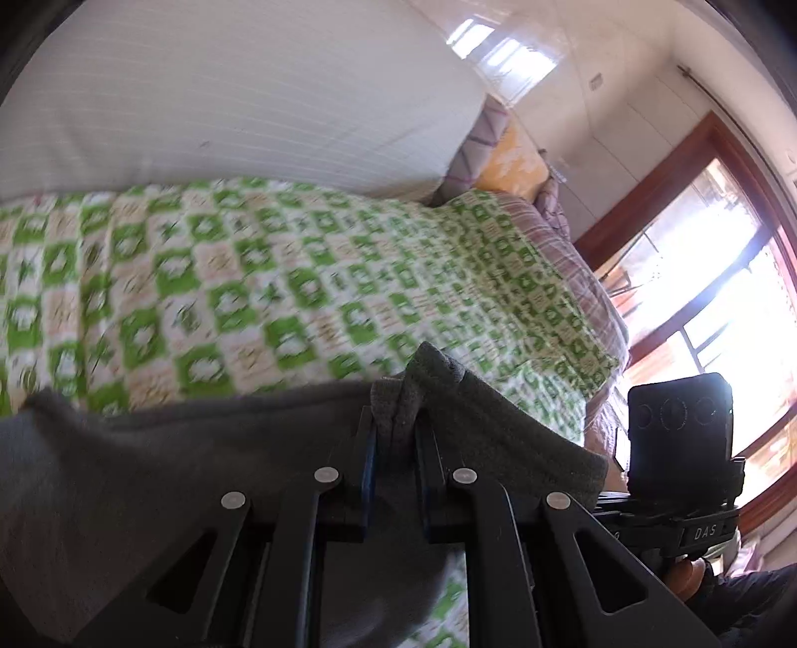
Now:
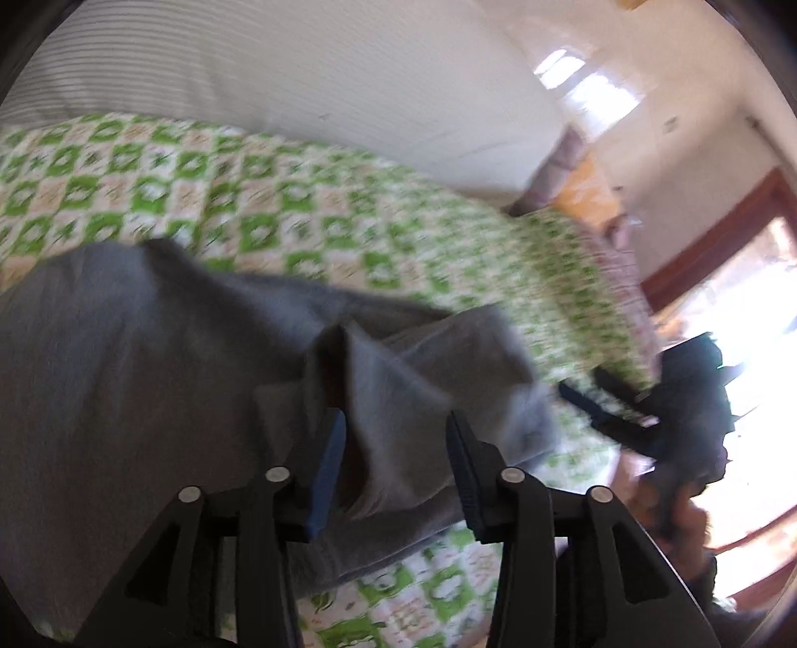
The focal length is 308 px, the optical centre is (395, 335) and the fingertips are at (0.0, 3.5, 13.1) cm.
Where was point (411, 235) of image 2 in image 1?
[320, 277]
